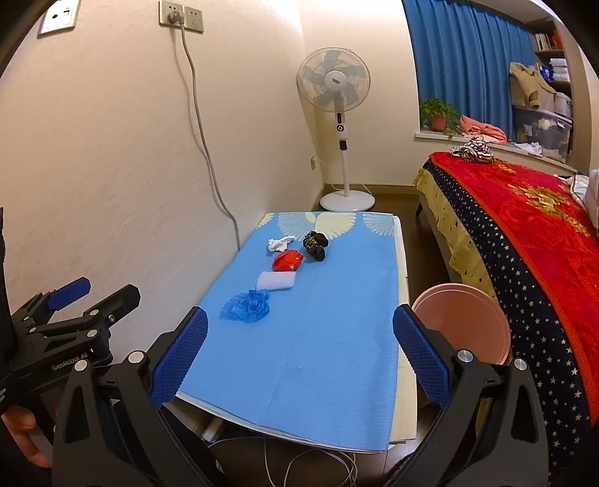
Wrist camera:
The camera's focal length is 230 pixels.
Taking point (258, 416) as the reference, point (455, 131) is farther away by 113 centimeters.
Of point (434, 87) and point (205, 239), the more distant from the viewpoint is point (434, 87).
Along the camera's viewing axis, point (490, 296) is 40 centimeters out.
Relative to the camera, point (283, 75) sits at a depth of 92 centimeters.
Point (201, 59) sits 41 centimeters from the camera.
